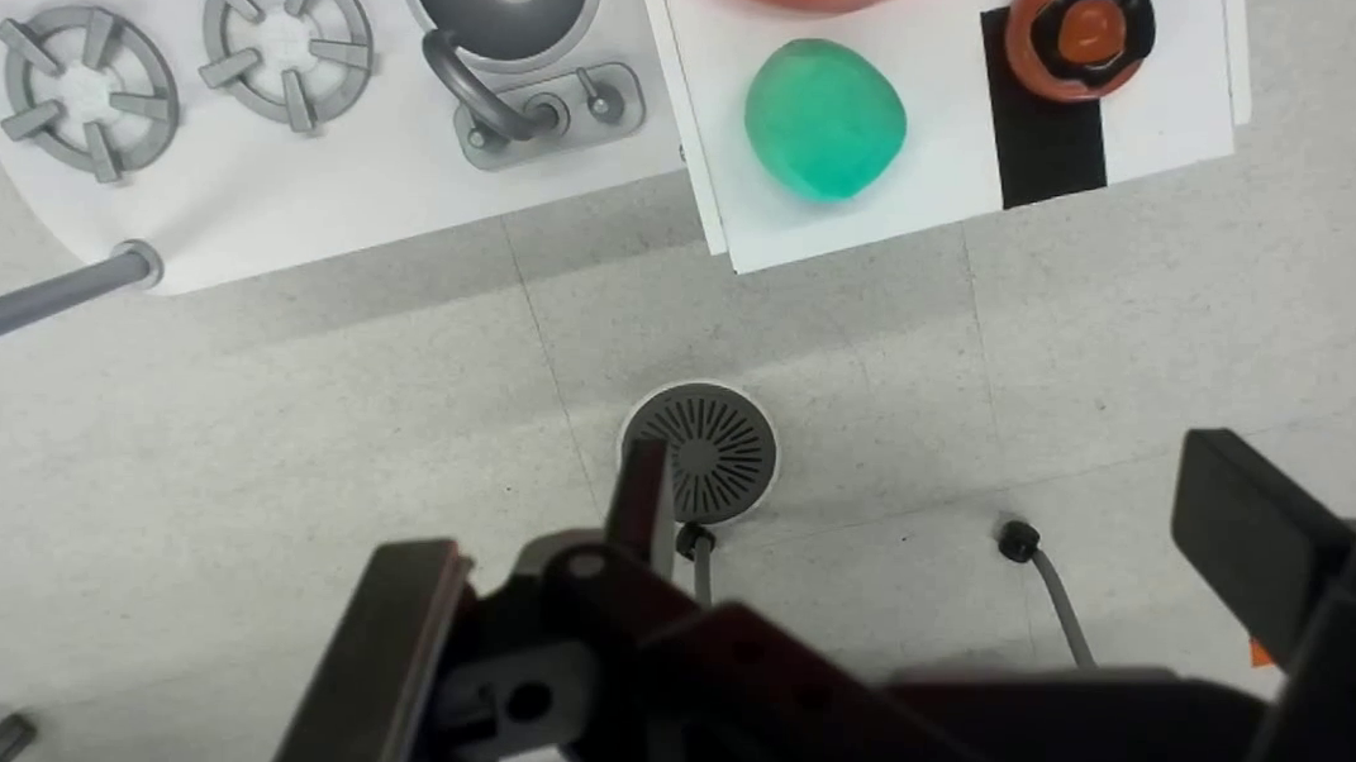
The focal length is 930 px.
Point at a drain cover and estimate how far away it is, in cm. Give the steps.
Location: (714, 429)
Endpoints: (664, 390), (750, 508)
Size in pixels = √((750 - 664)² + (508 - 390)²) = 146 px
True size ≈ 21.4 cm
Depth = focal length · true size / size in pixels = 930 · 21.4 / 146 = 136.3 cm
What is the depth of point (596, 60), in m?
0.768
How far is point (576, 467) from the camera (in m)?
1.356
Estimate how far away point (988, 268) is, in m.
1.281
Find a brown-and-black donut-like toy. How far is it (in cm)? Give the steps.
Location: (1080, 34)
Endpoints: (1005, 39), (1153, 18)
Size in pixels = √((1153 - 1005)² + (39 - 18)²) = 149 px
True size ≈ 6.0 cm
Depth = focal length · true size / size in pixels = 930 · 6.0 / 149 = 37.4 cm
